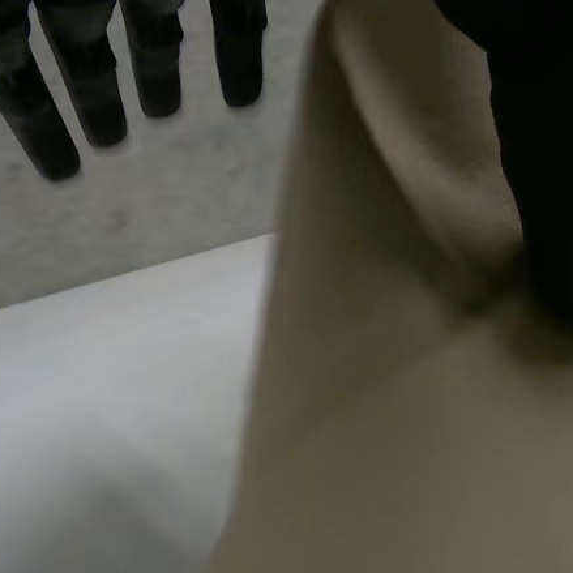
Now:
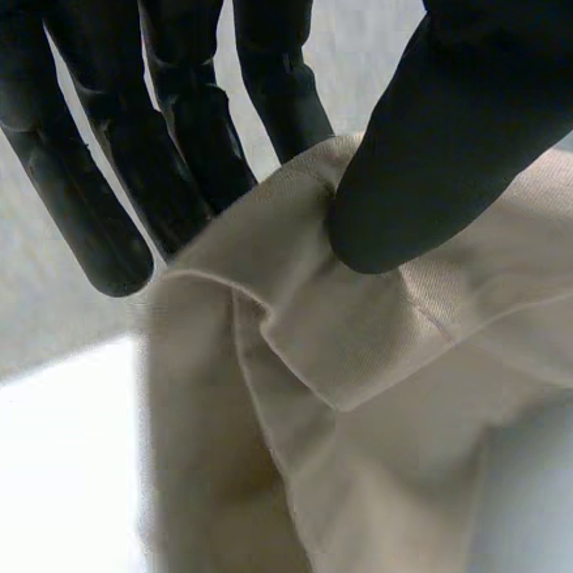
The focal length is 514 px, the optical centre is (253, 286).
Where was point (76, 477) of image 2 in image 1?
out of view
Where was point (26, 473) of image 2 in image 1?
out of view
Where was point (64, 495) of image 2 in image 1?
out of view
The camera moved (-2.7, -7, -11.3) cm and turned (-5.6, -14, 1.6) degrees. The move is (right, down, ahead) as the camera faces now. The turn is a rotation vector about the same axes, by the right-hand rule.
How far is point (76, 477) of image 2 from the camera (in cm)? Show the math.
In image 1: out of view, so can't triangulate
Depth ≈ 42.4 cm
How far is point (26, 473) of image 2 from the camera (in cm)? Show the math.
In image 1: out of view, so can't triangulate
Depth ≈ 44.8 cm
